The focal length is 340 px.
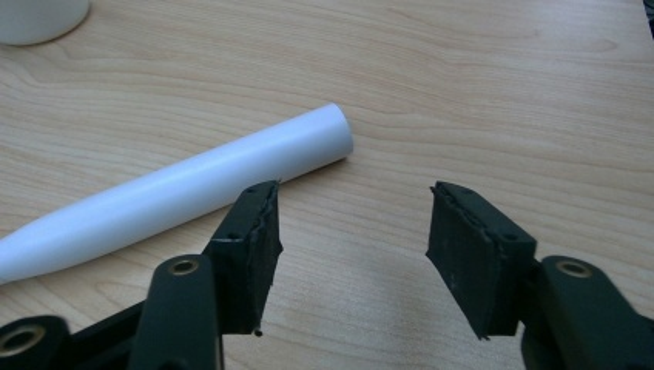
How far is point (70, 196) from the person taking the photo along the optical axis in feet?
0.526

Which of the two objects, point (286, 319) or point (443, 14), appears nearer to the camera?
point (286, 319)

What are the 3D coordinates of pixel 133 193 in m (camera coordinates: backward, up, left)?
(-0.137, -0.003, 0.079)

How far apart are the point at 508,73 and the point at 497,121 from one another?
0.040 metres

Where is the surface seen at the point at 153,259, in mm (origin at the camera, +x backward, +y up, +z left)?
(-141, -31, 73)

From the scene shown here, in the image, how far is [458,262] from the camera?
3.25 inches

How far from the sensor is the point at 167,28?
0.233 m

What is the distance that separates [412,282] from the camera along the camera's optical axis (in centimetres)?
13.1

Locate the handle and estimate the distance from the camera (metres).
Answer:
(176, 188), 0.140 metres

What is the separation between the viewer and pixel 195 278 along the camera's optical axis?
0.064 m

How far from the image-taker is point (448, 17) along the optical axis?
22.5cm

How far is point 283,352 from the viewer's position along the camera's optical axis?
0.119 m

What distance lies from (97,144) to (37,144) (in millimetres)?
34

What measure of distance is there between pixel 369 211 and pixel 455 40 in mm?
137

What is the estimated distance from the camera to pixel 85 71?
0.212m

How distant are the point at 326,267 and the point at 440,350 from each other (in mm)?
51

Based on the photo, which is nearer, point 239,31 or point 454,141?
point 454,141

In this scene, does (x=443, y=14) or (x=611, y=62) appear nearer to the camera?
(x=611, y=62)
